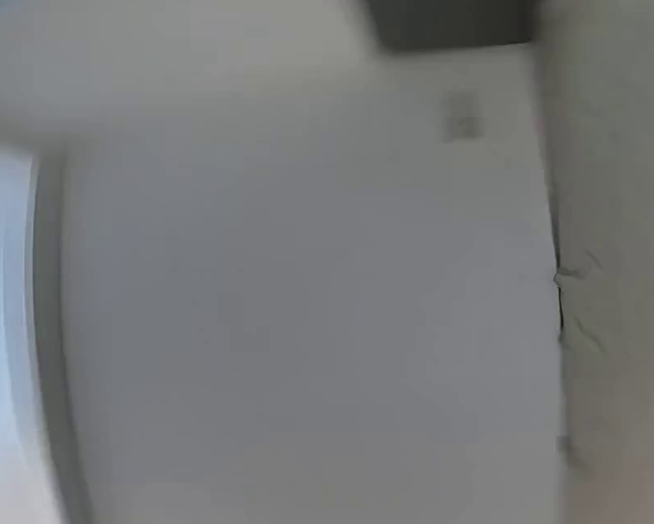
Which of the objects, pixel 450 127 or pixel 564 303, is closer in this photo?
pixel 564 303

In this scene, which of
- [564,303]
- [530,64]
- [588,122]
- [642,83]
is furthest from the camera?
[530,64]

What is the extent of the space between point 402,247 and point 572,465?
808mm

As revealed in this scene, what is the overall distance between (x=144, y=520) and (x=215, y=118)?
1461 mm

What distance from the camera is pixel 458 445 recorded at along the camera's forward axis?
126.2 centimetres

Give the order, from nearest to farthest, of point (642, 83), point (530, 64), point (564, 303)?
1. point (642, 83)
2. point (564, 303)
3. point (530, 64)

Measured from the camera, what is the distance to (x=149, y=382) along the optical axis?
158.8 cm

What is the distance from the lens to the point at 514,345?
127.0 centimetres

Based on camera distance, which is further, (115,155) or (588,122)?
(115,155)

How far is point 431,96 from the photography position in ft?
4.863

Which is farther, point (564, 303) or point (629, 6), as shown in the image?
point (564, 303)

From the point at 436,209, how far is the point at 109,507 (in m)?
1.622

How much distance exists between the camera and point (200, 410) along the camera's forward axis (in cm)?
151.2

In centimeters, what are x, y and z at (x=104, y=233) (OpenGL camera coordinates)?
(-87.6, 15.0, -175.3)

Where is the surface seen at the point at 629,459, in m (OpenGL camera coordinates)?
(0.501, -0.321, -0.609)

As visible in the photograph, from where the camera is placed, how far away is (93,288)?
172.9cm

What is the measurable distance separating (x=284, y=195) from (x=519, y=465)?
1139 millimetres

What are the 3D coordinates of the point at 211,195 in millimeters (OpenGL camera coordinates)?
(-410, 239, -1635)

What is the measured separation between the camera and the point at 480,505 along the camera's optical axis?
1.208m

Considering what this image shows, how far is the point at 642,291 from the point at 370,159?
102.8 cm

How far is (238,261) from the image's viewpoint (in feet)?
5.117

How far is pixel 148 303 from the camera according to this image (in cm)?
163.9

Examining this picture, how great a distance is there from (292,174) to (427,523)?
1.201 m
